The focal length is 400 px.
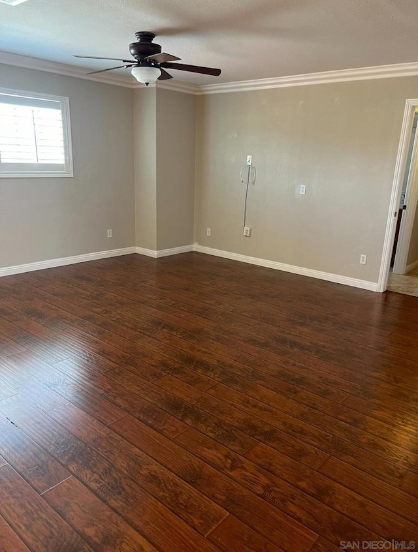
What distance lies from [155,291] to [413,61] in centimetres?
360

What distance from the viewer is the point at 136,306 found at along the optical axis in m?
4.05

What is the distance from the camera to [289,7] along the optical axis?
8.82 ft

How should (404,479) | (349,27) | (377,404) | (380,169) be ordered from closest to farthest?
(404,479) < (377,404) < (349,27) < (380,169)

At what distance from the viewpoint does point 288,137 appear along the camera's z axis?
5.26m

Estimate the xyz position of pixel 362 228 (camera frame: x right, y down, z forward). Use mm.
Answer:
(1866, -585, 4836)

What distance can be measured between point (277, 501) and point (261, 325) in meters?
2.04

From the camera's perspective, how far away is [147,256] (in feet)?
20.2

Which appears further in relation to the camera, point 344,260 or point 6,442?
point 344,260

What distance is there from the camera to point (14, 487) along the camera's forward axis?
5.93 feet

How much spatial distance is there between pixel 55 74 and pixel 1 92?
72 cm

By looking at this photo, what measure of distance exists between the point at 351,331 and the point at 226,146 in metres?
3.49

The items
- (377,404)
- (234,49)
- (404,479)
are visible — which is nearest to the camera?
(404,479)

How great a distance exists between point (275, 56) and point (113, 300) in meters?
3.00

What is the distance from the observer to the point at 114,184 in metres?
5.79

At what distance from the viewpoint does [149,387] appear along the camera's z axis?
2.62 meters

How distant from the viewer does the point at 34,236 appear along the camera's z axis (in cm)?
507

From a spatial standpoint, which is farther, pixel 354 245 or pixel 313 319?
pixel 354 245

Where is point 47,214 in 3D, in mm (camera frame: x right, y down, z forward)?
(-2091, -798, 5133)

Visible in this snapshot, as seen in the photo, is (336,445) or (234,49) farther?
(234,49)

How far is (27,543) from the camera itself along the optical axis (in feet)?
5.08

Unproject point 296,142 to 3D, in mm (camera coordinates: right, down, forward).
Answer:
(1143, -1751, 5203)

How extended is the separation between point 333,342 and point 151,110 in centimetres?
405
